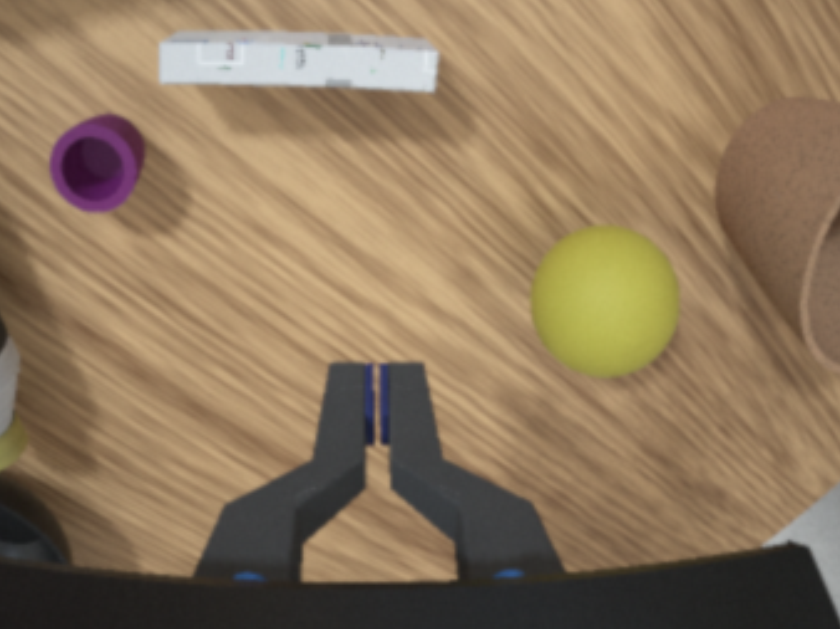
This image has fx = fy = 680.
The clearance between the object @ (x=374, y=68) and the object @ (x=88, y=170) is 2.5 centimeters.
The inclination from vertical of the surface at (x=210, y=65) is 90°.
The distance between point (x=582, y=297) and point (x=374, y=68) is 10.1 centimeters.
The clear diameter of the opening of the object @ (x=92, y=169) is 2.3 centimeters.
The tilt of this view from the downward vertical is 32°.
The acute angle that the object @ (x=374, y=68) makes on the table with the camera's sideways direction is 5°.
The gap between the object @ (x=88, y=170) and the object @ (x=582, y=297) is 14.3 centimeters.
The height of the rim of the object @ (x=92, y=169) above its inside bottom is 1.8 centimeters.
